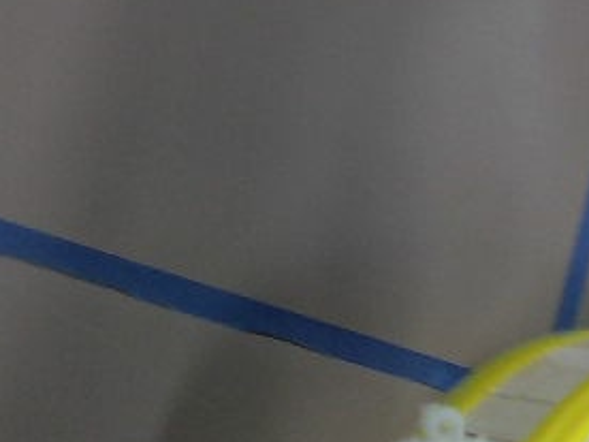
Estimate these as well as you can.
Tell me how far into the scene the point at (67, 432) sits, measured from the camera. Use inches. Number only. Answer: 10.6
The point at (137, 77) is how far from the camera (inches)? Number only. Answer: 11.2
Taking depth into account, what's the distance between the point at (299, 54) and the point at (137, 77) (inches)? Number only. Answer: 2.1
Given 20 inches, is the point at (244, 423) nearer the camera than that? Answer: yes
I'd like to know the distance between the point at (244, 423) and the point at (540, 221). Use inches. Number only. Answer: 5.2
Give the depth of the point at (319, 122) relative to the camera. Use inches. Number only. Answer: 12.2
